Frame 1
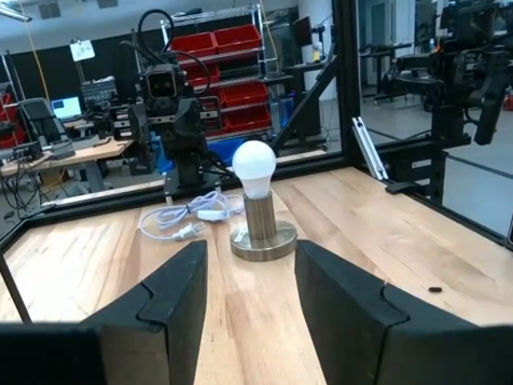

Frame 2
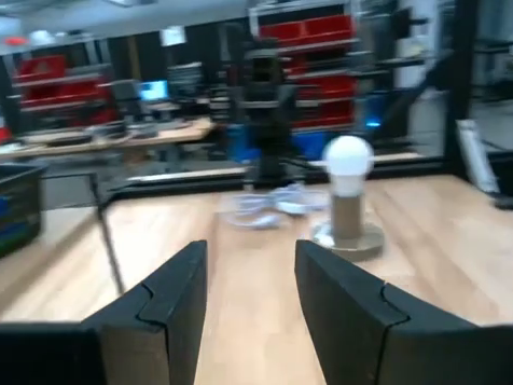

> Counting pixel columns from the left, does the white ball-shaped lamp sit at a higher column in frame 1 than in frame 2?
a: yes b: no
b
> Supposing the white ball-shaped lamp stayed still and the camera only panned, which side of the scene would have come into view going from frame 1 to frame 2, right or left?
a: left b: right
a
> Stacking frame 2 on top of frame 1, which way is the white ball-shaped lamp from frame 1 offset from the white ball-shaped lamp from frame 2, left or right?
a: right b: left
b
